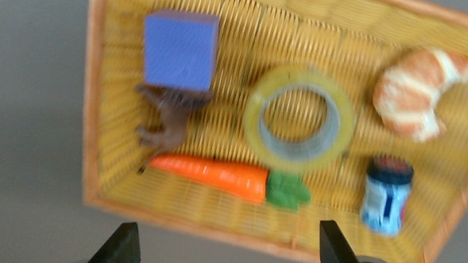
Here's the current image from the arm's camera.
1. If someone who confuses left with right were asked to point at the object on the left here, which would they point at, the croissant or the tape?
The croissant
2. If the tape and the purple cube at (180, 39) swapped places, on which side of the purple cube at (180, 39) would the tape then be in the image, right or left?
Left
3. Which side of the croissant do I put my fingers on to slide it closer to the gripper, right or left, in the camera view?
Right
